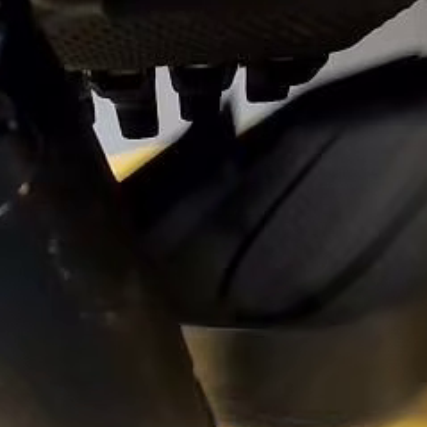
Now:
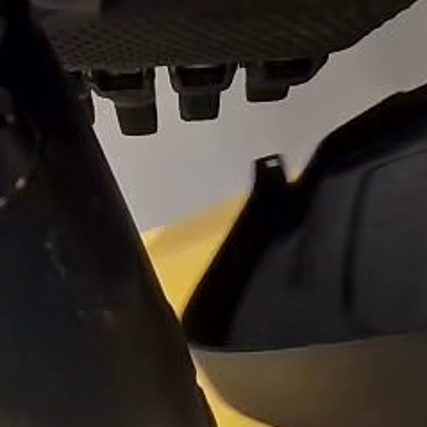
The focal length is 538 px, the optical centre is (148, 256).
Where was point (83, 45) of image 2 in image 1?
on the gripper
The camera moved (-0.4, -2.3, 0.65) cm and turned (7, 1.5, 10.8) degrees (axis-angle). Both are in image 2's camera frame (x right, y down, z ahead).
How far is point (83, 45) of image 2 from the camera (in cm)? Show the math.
In image 1: it moves with the camera, so can't triangulate
Depth ≈ 6.8 cm
